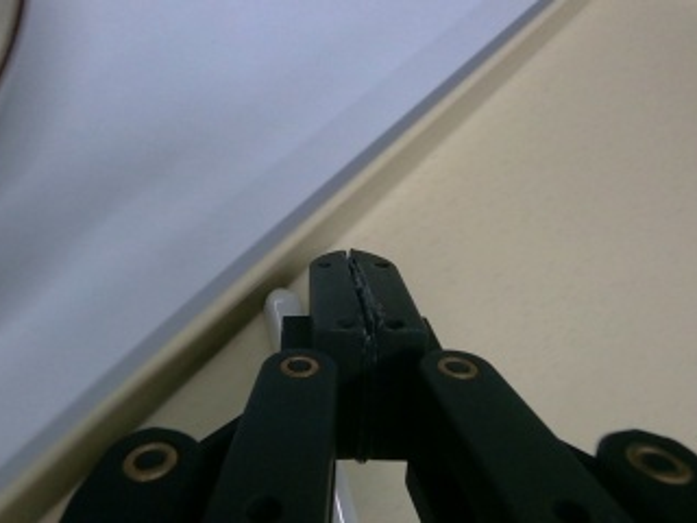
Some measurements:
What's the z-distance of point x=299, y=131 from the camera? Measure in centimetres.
14.2 centimetres

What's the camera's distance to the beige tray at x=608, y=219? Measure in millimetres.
154 millimetres

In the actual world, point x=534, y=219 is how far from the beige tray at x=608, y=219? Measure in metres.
0.026 metres

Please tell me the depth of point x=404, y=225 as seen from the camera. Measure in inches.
5.3 inches

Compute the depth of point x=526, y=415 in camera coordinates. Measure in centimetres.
6.2 centimetres

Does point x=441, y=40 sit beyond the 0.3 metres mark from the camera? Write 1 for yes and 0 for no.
0

